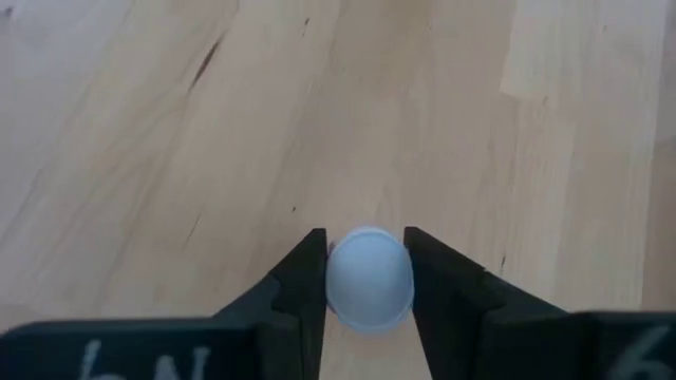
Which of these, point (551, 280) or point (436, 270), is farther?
point (551, 280)

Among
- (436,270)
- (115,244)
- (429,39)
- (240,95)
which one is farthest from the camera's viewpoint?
(429,39)

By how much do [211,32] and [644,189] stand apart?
0.24 m

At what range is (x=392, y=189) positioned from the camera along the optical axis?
0.16m

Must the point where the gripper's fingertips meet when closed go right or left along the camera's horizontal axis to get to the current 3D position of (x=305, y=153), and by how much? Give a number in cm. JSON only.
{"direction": "left", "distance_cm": 2.5}

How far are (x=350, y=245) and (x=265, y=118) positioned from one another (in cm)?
9.3

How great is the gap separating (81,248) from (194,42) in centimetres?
10.5

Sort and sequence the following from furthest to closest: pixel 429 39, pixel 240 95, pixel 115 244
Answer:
pixel 429 39 → pixel 240 95 → pixel 115 244

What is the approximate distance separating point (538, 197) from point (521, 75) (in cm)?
6.8

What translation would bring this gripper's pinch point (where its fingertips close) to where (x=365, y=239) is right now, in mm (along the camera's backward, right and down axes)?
(19, -3, -4)

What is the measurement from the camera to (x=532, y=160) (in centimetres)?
17.5

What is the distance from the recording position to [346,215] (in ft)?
0.51

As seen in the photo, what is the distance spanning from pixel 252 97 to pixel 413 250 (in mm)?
108

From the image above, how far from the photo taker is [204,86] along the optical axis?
0.526 ft

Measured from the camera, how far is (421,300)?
3.61 inches

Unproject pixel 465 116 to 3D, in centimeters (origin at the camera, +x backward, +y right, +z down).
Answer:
(-17.5, 6.6, -3.6)

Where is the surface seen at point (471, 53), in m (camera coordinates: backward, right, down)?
(-0.184, 0.073, -0.072)

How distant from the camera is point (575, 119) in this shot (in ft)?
0.60

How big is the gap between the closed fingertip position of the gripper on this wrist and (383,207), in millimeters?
52

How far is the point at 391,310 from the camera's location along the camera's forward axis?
0.09 m

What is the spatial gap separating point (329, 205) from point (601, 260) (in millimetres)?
139

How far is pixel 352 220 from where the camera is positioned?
15.6cm

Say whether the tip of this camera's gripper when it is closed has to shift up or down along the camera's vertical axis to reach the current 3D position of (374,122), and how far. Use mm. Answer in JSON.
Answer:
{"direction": "up", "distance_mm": 49}

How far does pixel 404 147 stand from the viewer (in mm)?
167

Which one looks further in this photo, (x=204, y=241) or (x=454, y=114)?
(x=454, y=114)

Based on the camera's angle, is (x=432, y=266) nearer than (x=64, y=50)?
Yes

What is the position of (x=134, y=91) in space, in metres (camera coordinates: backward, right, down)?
(-0.155, -0.092, -0.043)
